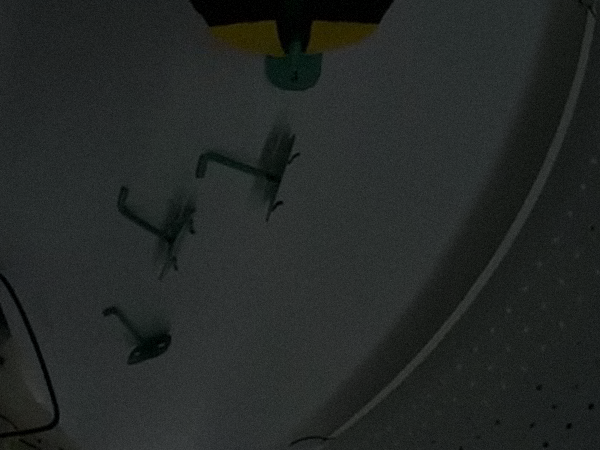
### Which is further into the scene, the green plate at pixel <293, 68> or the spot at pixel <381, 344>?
My answer is the spot at pixel <381, 344>.

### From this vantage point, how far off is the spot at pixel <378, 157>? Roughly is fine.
Around 16 centimetres.

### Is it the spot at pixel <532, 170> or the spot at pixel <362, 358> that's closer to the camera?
the spot at pixel <532, 170>

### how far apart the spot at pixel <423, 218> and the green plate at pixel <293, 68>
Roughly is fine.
Estimated: 13 centimetres.

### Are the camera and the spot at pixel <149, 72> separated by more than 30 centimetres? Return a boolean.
false

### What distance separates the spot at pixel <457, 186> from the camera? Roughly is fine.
Its depth is about 19 centimetres.

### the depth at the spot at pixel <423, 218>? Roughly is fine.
It's about 20 centimetres away.

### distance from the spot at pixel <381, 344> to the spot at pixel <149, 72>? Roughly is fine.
28 centimetres or so.

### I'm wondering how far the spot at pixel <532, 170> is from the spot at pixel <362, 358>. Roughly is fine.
Looks like 24 centimetres.

